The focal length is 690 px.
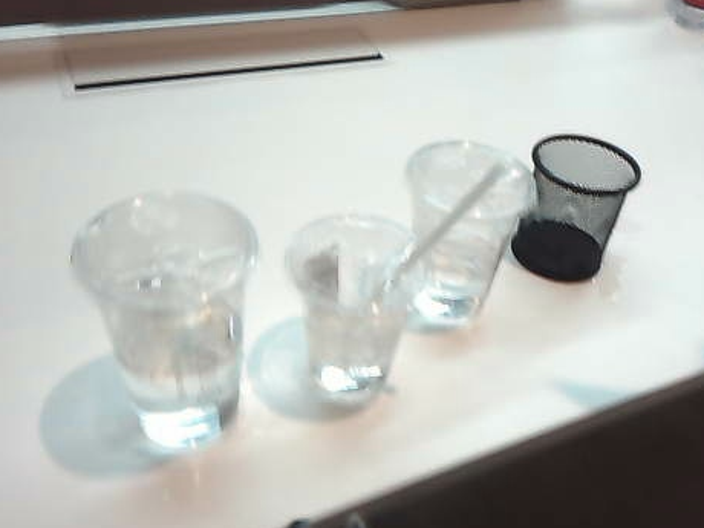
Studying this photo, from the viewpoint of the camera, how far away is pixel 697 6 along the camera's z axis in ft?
3.497

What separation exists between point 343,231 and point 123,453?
0.199 meters

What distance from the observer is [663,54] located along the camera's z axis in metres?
1.002

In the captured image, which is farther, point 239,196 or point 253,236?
point 239,196

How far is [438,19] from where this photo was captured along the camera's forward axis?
102.5 centimetres

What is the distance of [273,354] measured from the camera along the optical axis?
0.522 m

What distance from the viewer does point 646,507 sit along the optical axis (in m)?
1.258

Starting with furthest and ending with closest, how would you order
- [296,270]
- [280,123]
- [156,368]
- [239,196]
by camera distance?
[280,123]
[239,196]
[296,270]
[156,368]

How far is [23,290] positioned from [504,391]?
375mm

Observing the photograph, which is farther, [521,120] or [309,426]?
[521,120]

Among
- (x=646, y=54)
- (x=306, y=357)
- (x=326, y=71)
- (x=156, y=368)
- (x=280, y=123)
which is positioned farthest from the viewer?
(x=646, y=54)

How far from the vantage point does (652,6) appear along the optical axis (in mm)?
1151

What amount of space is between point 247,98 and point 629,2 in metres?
0.728

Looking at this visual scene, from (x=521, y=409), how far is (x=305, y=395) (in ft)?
0.513

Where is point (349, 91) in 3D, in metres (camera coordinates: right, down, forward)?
(-0.002, -0.208, 0.838)

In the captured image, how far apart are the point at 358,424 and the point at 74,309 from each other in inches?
9.30

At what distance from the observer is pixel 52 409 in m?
0.475

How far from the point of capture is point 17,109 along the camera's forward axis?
0.749 m

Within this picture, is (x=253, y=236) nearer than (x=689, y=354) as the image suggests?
Yes

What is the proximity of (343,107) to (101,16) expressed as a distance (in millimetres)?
326

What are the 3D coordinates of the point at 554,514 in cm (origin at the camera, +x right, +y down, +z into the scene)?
(36.7, 45.4, 123.7)

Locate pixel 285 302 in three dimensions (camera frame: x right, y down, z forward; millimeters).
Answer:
(-54, 31, 564)

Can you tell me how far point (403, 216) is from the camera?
66.1cm
